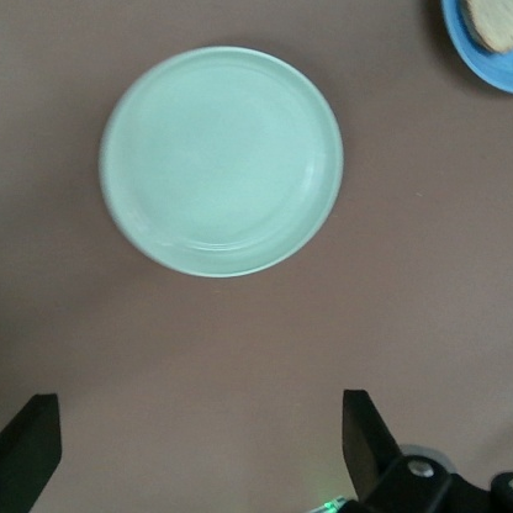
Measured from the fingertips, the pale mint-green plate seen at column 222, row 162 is 27.7cm away.
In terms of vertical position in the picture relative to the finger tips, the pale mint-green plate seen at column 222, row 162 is further up.
